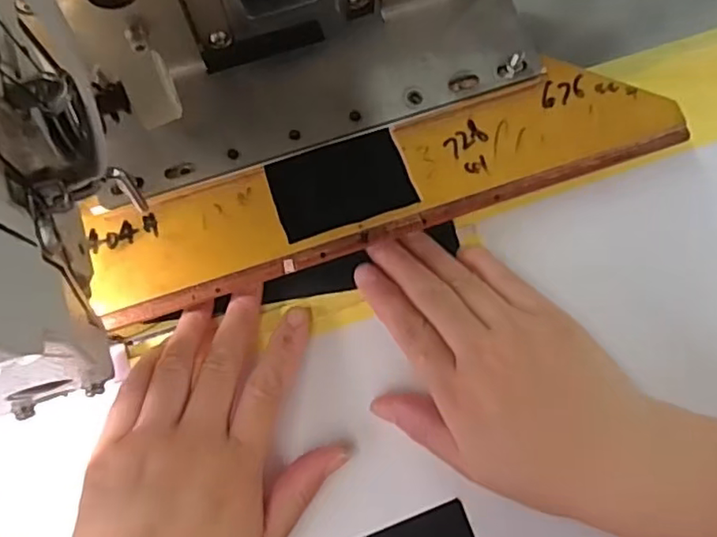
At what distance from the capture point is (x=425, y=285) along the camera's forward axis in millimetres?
283

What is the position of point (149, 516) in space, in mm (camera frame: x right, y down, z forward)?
(-82, 97, 238)

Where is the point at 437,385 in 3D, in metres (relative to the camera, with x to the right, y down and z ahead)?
(0.034, 0.051, 0.263)

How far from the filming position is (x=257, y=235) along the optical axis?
11.32 inches

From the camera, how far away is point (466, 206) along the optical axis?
29.2 centimetres

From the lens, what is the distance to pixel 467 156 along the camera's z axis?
0.971 feet

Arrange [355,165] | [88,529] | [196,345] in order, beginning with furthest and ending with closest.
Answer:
[355,165], [196,345], [88,529]

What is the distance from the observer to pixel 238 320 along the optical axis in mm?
288

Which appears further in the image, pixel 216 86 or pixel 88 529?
pixel 216 86

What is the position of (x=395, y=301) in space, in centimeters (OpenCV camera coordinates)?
(1.7, 1.5, 28.2)

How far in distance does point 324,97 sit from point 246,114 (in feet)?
0.126

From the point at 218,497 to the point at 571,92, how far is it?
0.820 feet

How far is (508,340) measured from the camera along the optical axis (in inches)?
10.11

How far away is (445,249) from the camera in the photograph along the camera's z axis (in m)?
0.297

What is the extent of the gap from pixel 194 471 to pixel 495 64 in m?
0.231

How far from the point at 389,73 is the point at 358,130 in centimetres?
3.2

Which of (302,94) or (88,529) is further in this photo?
(302,94)

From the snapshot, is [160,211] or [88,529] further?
[160,211]

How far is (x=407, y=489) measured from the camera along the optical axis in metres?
0.284

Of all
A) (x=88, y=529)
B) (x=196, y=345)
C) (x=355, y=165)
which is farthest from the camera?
(x=355, y=165)

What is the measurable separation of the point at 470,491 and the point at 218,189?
0.185 m

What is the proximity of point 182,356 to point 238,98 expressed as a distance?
12.5 cm

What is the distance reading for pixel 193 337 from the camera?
0.279 metres
